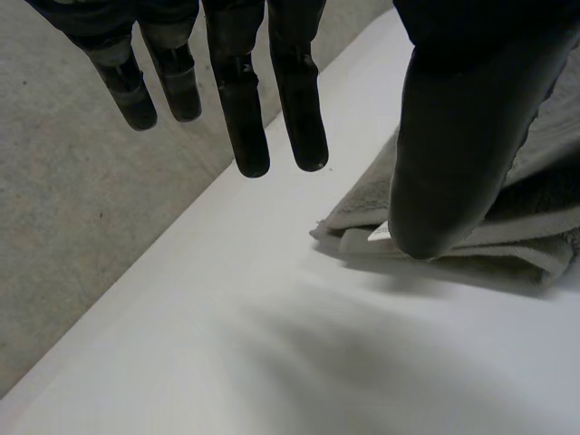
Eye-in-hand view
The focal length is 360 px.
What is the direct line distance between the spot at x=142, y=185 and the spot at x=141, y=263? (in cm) 14.5
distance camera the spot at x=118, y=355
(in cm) 42.4
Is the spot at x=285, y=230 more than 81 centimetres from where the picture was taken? nope
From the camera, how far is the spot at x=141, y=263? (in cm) 62.2
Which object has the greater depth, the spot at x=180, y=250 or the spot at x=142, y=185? spot at x=142, y=185
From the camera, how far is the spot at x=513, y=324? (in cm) 18.3
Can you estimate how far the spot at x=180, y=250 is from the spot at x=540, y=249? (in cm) 48.4
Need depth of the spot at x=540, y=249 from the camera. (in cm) 17.1
